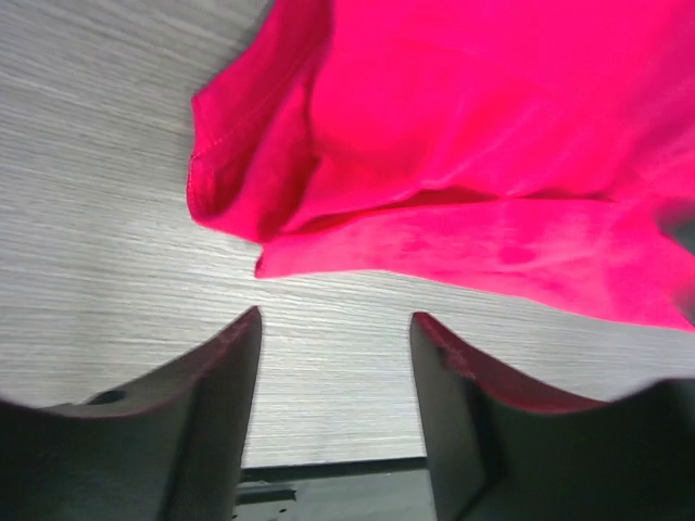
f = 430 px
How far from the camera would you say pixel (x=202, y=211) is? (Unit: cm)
16.9
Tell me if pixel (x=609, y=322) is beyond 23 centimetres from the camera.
Yes.
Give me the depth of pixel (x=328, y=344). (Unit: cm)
26.0
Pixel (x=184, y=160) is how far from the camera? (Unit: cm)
17.2
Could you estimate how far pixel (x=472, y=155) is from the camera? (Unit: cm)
18.9
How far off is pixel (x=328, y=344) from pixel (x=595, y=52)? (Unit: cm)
20.2
